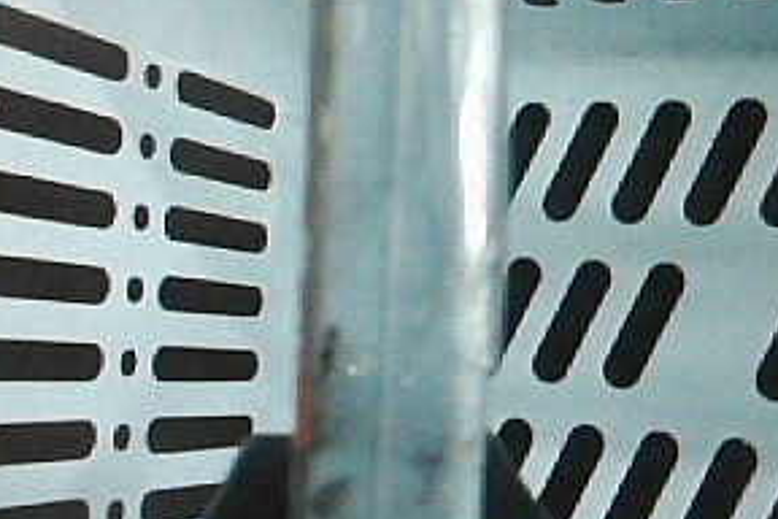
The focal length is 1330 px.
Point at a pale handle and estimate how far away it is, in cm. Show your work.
Position in the image: (401, 4)
Endpoints: (308, 242), (497, 249)
Apparent span = √((497 - 308)² + (249 - 242)²) = 189 px
True span ≈ 1.2 cm
Distance from the camera = focal length · true span / apparent span = 1330 · 1.2 / 189 = 8.4 cm
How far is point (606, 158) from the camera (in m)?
0.32
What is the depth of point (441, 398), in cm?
8.3
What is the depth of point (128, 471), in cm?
29.0
